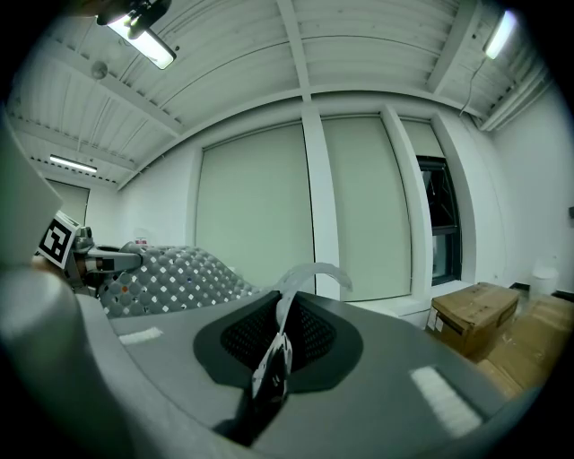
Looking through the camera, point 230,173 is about 1.536 m away.
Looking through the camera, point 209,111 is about 1.314 m away.
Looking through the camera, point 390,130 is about 1.050 m away.
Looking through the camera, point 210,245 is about 1.502 m away.
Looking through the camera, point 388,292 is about 1.016 m away.
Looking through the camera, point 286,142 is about 1.384 m away.
